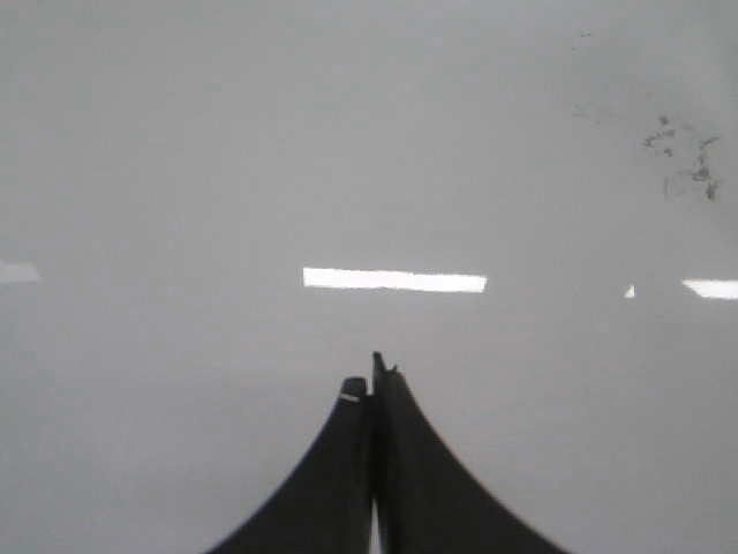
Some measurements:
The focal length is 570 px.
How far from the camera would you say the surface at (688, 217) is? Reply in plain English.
In this image, the depth of the surface at (688, 217) is roughly 378 mm.
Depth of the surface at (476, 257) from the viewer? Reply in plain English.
The distance from the camera to the surface at (476, 257) is 373 mm.
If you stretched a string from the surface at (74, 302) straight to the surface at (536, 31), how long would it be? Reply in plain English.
The vector from the surface at (74, 302) to the surface at (536, 31) has a length of 355 mm.
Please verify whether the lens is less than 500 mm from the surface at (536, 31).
Yes.
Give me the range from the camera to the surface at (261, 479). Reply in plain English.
The z-distance from the camera to the surface at (261, 479) is 354 mm.
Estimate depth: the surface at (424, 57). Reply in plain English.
From the look of it, the surface at (424, 57) is 391 mm from the camera.
